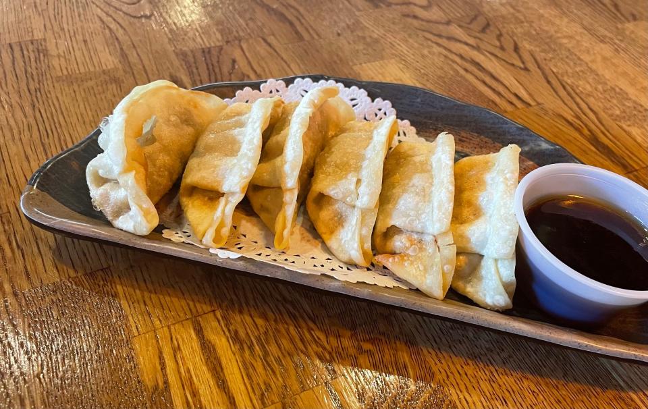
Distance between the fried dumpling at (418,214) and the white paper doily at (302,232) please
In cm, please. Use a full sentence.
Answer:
Measured in 3D, the distance from the fried dumpling at (418,214) to the white paper doily at (302,232) is 6.0 cm.
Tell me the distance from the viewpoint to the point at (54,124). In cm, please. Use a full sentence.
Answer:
Measured from the camera, the point at (54,124) is 35.6 cm away.
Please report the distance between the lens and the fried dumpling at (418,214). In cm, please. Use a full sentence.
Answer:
Measured from the camera, the fried dumpling at (418,214) is 27.4 cm away.
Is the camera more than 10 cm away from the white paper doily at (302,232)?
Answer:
Yes
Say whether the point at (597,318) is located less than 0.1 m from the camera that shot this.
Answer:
No
